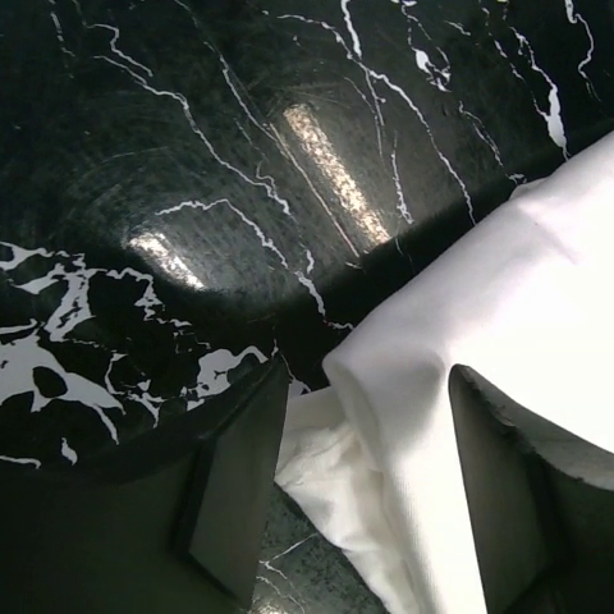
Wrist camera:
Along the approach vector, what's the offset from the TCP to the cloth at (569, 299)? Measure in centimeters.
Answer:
5.3 cm
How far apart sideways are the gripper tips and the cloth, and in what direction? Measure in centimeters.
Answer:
right 8.1 cm
